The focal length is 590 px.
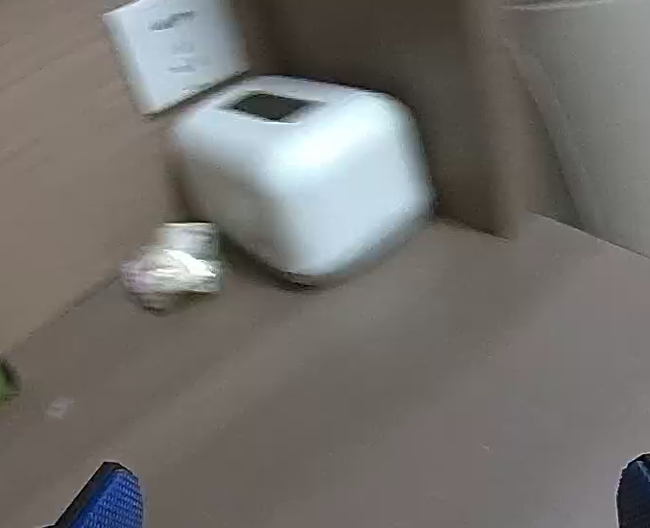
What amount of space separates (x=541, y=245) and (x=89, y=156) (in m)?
0.321

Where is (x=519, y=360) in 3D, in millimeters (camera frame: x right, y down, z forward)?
(94, 46, 272)

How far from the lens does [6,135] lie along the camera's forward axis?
0.367 metres

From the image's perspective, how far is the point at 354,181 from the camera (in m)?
0.339

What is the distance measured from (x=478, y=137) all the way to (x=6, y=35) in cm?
31.9

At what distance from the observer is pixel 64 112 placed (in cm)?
38.7

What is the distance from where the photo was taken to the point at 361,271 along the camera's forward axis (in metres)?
0.366

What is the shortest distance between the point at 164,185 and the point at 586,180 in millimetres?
375

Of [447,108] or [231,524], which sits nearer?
[231,524]

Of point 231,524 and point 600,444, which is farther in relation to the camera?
point 231,524

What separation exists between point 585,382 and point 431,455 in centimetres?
7.9

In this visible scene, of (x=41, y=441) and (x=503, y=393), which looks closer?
(x=503, y=393)

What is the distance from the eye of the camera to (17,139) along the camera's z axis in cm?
37.3

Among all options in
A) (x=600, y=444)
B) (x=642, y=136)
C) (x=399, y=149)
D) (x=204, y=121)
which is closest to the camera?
(x=600, y=444)

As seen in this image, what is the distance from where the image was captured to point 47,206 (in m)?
0.403

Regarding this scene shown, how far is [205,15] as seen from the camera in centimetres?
41.7

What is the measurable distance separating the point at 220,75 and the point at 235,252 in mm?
142

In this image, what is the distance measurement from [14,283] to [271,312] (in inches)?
8.27

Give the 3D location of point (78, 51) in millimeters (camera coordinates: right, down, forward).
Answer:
(-178, -153, 376)

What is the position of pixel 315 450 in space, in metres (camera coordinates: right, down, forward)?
(-0.005, 0.087, 0.266)

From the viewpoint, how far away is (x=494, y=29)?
0.922 feet

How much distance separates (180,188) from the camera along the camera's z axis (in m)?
0.463

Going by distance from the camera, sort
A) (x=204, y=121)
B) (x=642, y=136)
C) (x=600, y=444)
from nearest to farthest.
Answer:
(x=600, y=444) → (x=204, y=121) → (x=642, y=136)
